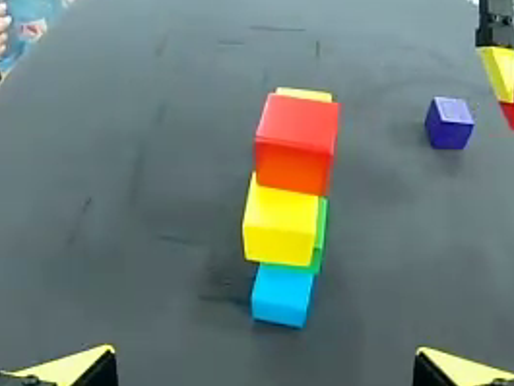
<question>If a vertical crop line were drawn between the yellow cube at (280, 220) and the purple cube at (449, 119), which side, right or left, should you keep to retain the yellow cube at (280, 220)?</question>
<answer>Left</answer>
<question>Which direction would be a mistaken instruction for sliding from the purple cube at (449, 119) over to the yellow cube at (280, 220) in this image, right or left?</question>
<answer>Right</answer>
